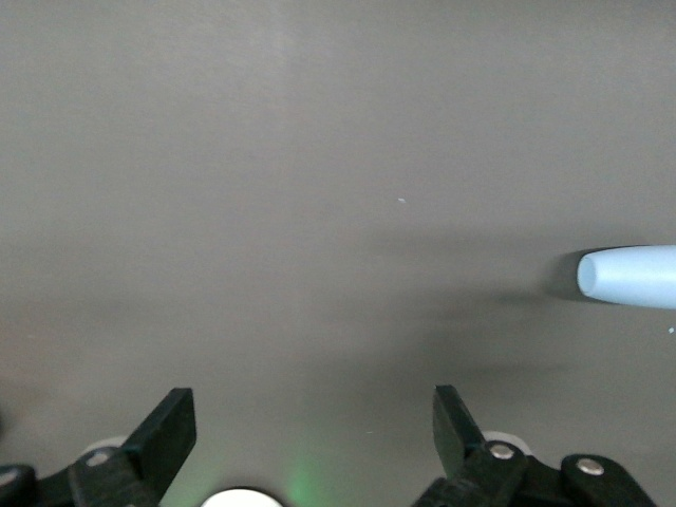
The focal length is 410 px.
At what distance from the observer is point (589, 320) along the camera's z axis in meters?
0.55

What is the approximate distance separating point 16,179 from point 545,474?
2.070ft

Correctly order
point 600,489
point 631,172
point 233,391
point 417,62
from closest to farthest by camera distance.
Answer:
point 600,489 < point 417,62 < point 631,172 < point 233,391

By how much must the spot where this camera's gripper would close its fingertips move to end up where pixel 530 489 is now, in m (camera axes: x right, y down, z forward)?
(0.056, -0.006, -0.066)

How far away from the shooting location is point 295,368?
1.901 feet

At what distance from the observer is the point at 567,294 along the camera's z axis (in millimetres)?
538

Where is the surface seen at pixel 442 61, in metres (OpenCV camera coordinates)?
(0.113, -0.221, 0.457)

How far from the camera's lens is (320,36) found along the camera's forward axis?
17.79 inches

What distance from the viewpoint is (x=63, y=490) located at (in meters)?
0.10

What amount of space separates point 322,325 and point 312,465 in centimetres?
24.0

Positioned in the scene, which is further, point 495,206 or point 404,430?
point 404,430

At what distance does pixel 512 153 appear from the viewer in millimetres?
486

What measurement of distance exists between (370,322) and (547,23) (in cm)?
40.7

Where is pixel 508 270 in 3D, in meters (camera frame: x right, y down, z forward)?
(0.217, 0.017, 0.530)

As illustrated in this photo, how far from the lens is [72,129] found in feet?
1.60

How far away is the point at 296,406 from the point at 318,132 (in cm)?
38.5

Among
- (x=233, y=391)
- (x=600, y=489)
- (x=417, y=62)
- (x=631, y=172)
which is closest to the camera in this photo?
(x=600, y=489)

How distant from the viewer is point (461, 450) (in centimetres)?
11.5

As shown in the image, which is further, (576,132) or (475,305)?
(475,305)

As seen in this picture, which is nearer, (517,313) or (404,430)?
(517,313)

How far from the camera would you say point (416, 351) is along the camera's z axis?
1.859 feet

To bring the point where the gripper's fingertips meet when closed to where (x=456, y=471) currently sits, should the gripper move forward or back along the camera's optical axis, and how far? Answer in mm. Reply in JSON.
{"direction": "back", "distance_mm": 47}

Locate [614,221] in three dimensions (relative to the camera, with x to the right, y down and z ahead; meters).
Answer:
(0.341, -0.046, 0.507)

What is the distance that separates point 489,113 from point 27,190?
575 mm

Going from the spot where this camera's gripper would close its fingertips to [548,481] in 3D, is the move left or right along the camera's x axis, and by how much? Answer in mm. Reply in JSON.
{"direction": "right", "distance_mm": 62}

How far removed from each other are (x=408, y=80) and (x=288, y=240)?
0.24 meters

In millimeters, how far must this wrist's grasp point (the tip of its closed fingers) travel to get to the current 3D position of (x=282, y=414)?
477
